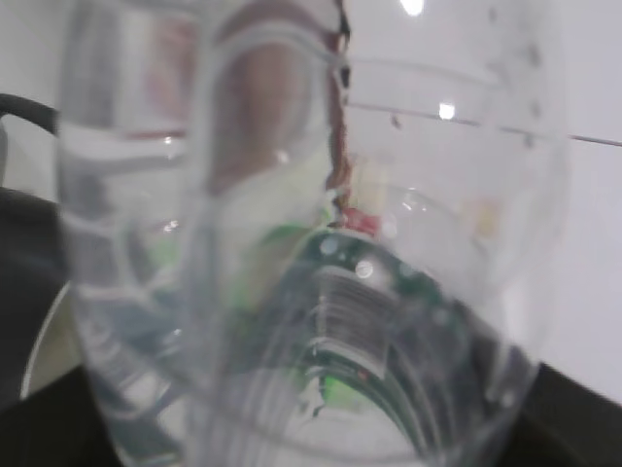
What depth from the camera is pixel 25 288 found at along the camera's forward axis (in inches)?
4.82

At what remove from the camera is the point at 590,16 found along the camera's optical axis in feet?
1.285

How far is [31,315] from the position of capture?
11.9 cm

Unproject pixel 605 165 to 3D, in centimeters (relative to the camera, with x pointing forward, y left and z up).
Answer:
(37.4, -22.8, 3.9)

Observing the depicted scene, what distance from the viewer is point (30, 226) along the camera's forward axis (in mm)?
138

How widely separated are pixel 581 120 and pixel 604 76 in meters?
0.039

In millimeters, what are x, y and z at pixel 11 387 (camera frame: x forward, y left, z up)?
(115, 72, -41)

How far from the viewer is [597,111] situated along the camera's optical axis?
1.248ft

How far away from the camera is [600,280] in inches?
14.39

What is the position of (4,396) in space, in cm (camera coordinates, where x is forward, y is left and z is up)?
(11.4, 7.3, -4.3)

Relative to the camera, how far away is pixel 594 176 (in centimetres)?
37.5

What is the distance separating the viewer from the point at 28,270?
0.125 meters

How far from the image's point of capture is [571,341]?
36.4 centimetres
